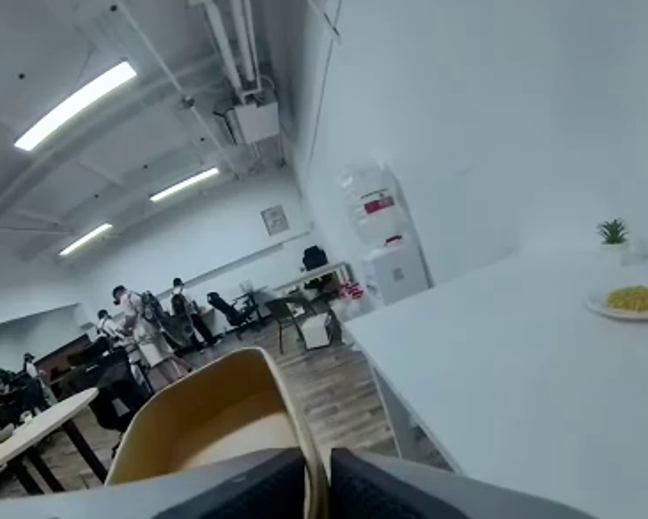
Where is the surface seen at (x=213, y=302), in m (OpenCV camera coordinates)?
(-2.114, 0.758, 4.832)

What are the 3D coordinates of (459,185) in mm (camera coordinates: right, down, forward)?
(518, -302, 984)

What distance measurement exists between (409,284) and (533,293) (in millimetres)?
1048

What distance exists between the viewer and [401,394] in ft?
1.04

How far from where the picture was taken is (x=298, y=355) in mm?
2958

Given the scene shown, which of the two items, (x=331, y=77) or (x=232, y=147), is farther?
(x=232, y=147)

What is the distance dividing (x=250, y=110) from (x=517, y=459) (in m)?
3.79

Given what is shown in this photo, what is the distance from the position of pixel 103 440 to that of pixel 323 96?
4195mm

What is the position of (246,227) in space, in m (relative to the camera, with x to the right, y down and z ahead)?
(-1.501, -0.652, 5.212)

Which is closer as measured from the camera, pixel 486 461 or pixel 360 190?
pixel 486 461

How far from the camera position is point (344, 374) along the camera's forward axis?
6.799ft

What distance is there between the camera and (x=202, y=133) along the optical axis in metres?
4.07

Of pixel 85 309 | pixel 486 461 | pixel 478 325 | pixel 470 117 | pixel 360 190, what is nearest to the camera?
pixel 486 461

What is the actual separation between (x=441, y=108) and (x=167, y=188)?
14.621ft

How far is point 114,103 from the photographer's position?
2.52 m

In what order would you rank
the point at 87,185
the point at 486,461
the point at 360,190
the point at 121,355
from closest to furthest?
the point at 486,461 → the point at 360,190 → the point at 121,355 → the point at 87,185

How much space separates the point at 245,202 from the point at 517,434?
17.995ft

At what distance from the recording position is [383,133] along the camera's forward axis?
1431 millimetres

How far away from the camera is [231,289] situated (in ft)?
16.77

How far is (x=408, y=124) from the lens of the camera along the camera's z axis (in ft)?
3.85

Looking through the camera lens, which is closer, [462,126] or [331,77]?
[462,126]

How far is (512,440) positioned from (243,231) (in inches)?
211.38

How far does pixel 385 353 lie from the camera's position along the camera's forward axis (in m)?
0.45
